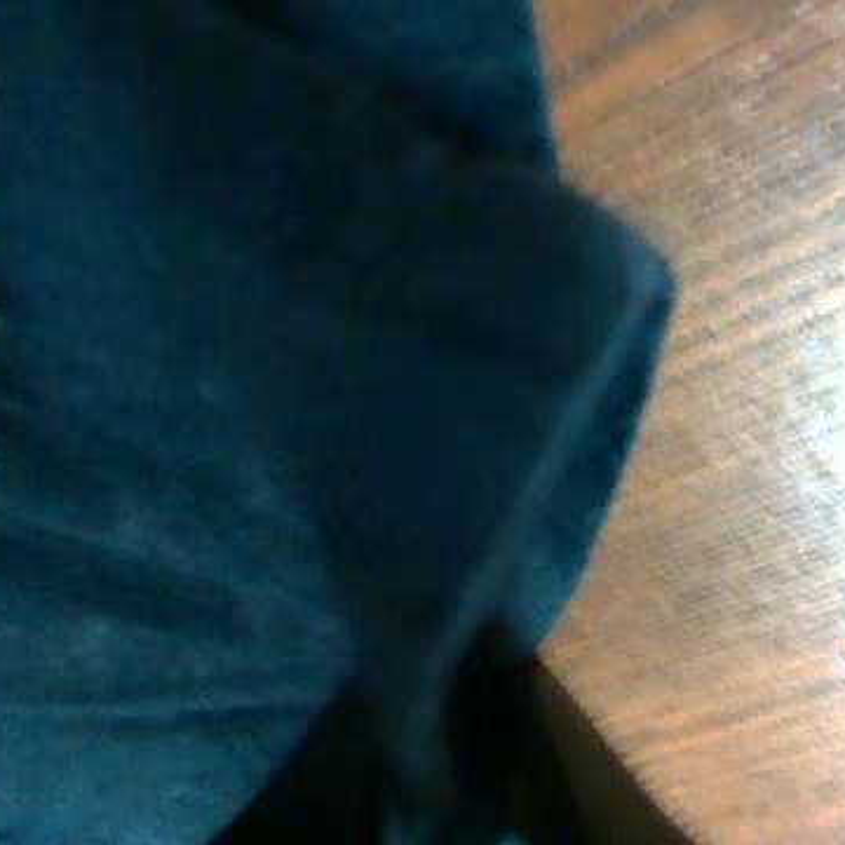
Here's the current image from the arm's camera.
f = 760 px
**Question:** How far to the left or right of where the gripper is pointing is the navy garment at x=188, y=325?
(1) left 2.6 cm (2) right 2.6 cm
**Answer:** 1

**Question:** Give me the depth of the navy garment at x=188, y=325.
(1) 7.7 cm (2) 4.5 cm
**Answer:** 1

